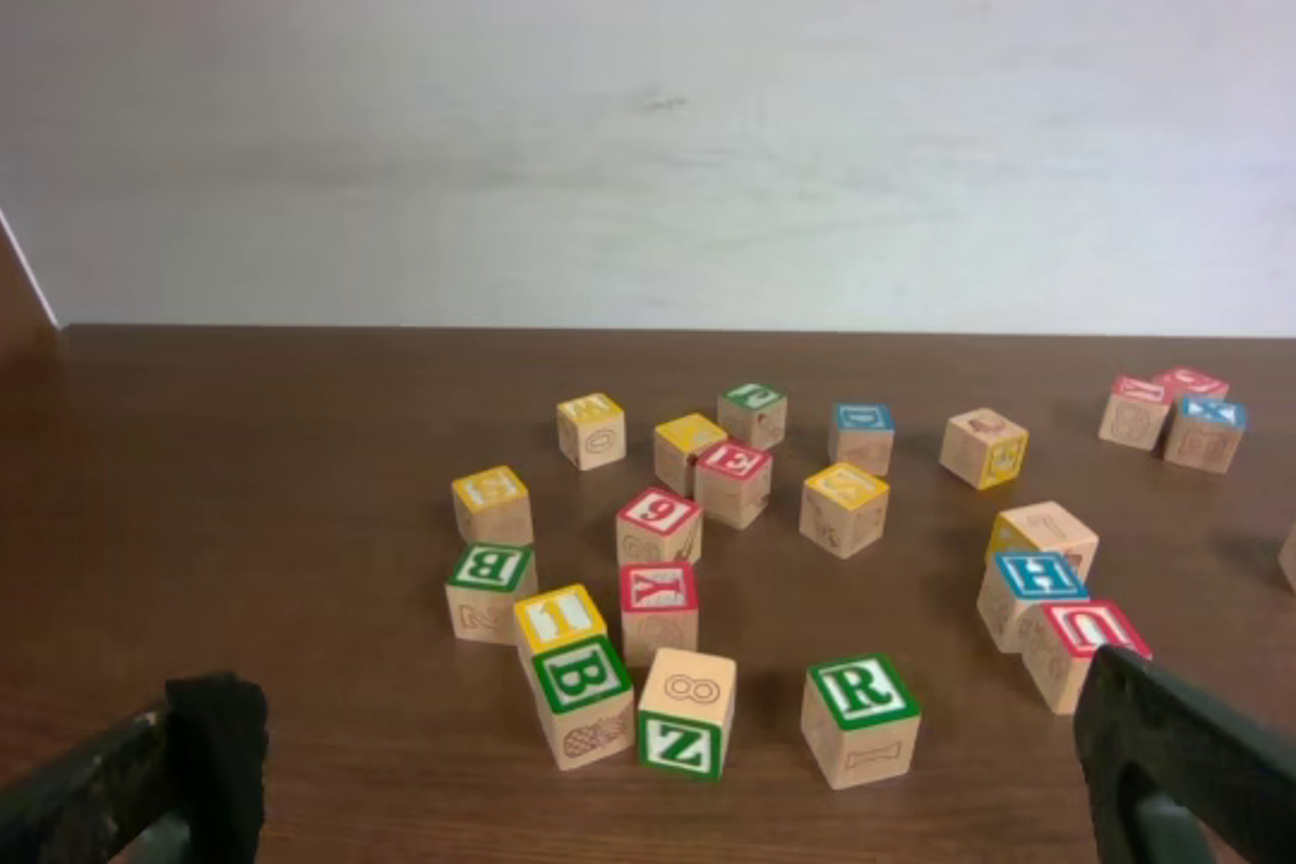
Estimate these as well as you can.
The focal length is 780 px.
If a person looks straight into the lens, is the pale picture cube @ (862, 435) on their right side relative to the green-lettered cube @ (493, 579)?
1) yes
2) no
2) no
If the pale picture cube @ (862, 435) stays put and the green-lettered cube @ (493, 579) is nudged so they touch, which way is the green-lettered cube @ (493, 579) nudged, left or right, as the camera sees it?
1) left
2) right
2) right
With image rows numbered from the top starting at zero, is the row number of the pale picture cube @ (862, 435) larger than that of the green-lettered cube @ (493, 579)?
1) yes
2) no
2) no
